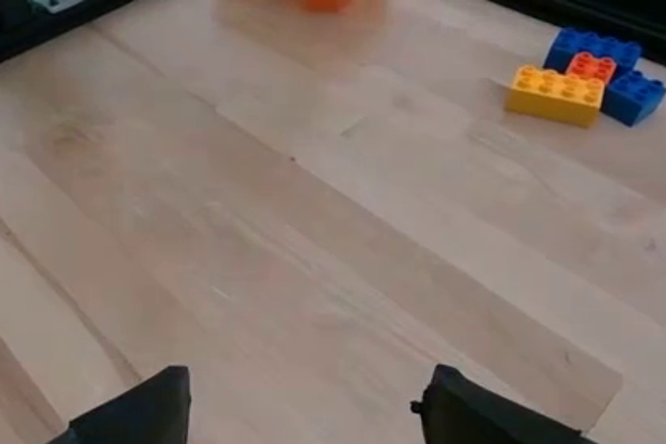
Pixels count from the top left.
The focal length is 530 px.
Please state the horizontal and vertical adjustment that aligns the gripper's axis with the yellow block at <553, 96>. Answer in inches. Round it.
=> right by 8; up by 2
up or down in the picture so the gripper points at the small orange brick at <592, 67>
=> up
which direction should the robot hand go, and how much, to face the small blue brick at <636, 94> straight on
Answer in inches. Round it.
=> right by 11; up by 2
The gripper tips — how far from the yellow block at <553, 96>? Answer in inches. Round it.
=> 15
